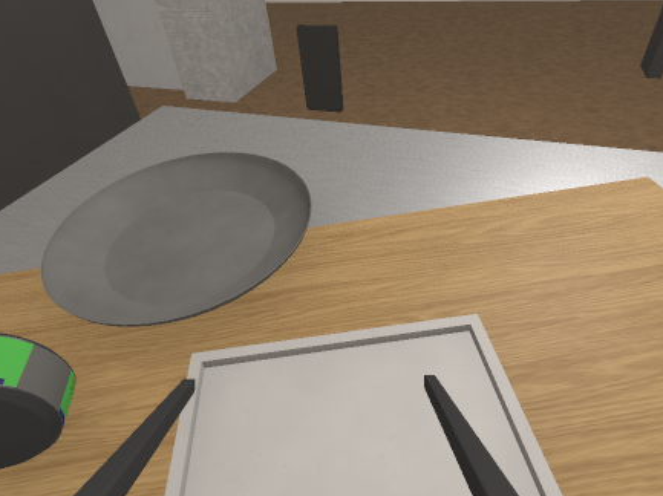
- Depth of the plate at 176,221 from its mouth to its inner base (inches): 1 inch
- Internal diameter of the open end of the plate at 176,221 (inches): 9 inches
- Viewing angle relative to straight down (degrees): 47°
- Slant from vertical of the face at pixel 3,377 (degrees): 41°
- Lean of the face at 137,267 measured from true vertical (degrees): 90°
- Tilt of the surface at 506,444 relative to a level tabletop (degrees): 0°
